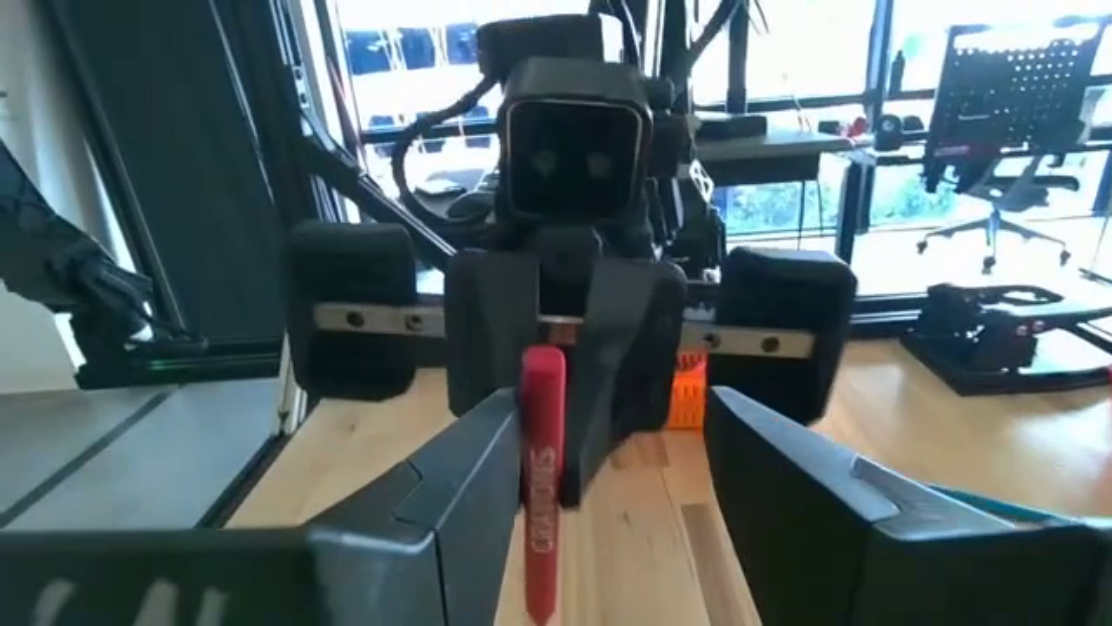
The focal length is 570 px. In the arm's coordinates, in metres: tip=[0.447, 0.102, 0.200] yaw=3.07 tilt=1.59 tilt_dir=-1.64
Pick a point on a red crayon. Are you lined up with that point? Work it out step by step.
Red crayon: at (542, 366)
Going straight down, the gripper lands: below the picture
Error right in the picture: about -0.014 m
Error up in the picture: about -0.004 m
Picture right, in the arm's axes = (cos(yaw), sin(yaw)) = (cos(3.07), sin(3.07)) = (-0.997, 0.072)
Picture up, in the arm's axes = (-sin(yaw), cos(yaw)) = (-0.072, -0.997)
Move = error right * picture right + error up * picture up = -0.014 * (-0.997, 0.072) + (-0.004) * (-0.072, -0.997) = (0.014, 0.003) m
Target = tip + move = (0.447, 0.102) + (0.014, 0.003) = (0.461, 0.105) m
Distance to move = sqrt(0.014^2 + 0.003^2) = 0.014 m
Lined up (within 0.02 m)? 0.014 < 0.02, so yes
